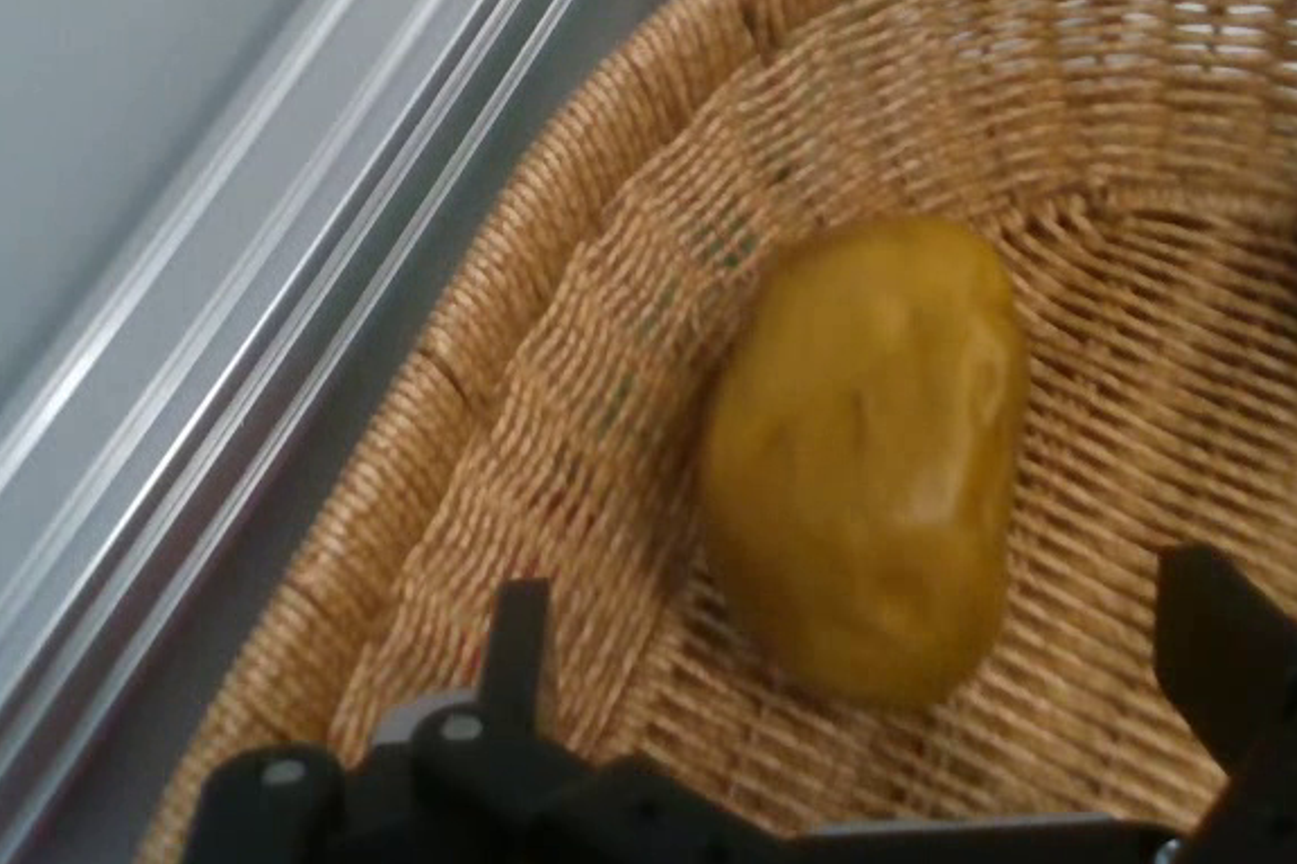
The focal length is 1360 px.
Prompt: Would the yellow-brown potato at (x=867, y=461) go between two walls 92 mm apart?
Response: yes

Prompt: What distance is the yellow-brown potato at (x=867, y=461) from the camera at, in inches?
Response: ~9.5 in

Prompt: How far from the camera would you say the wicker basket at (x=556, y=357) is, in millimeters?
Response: ~266 mm

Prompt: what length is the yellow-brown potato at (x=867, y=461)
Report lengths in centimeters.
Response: ~9.1 cm

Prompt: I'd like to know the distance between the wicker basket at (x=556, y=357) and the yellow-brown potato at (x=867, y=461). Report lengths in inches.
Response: ~2.5 in

